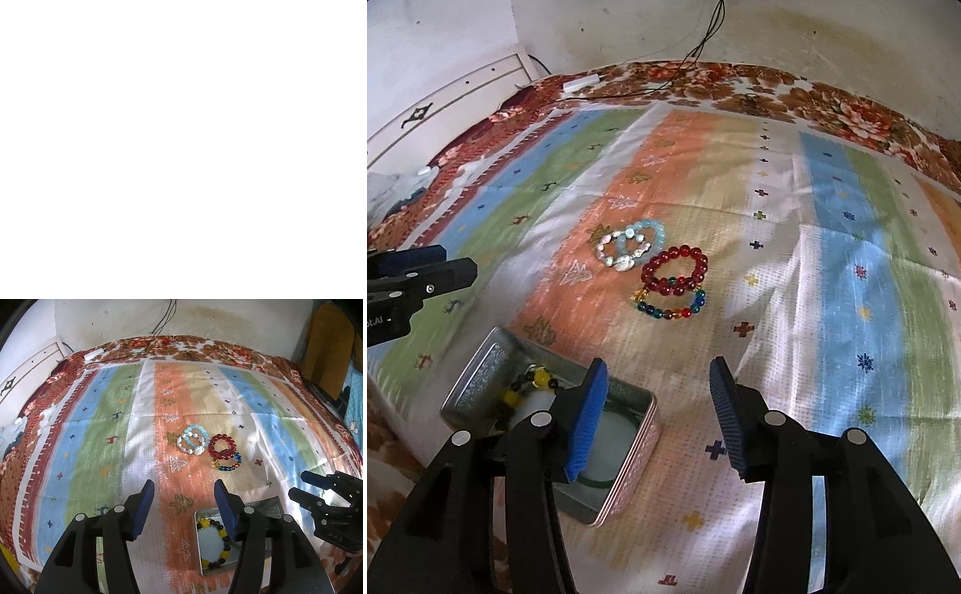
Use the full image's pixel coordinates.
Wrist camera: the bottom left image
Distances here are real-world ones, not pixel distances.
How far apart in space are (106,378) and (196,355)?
0.52 meters

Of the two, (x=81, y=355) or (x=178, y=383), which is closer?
(x=178, y=383)

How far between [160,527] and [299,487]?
0.34 m

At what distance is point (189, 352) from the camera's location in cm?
68.9

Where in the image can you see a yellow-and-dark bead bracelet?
(217, 544)

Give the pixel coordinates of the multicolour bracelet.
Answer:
(227,463)

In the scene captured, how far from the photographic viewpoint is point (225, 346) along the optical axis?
0.74 meters

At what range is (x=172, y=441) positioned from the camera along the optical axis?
1.009 ft

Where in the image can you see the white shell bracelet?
(191, 445)

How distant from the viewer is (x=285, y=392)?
1.975ft

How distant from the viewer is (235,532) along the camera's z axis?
65 mm

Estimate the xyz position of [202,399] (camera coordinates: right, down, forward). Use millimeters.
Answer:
(57, -154, 414)

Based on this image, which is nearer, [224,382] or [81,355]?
[224,382]

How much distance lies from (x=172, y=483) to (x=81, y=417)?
332mm

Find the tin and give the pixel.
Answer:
[200, 553]

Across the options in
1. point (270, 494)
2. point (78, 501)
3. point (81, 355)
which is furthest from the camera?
point (81, 355)

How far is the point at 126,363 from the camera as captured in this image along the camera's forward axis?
56.7 cm

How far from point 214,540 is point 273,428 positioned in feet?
1.20

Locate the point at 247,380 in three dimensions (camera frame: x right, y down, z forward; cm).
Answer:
(31.3, -33.7, 57.5)

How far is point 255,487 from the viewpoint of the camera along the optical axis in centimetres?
25.1

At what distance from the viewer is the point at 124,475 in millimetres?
241
